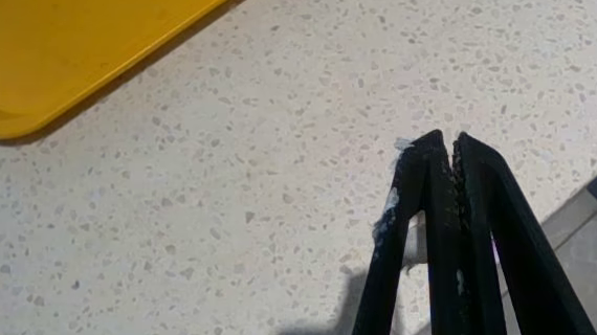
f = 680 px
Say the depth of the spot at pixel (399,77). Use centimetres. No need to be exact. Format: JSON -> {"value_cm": 31}
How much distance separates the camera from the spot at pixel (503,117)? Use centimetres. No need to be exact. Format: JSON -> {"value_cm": 30}
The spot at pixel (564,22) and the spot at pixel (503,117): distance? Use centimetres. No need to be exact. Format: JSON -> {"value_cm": 6}
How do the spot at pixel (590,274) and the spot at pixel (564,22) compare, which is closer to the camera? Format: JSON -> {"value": "spot at pixel (564,22)"}
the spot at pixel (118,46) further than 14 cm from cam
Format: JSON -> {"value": true}
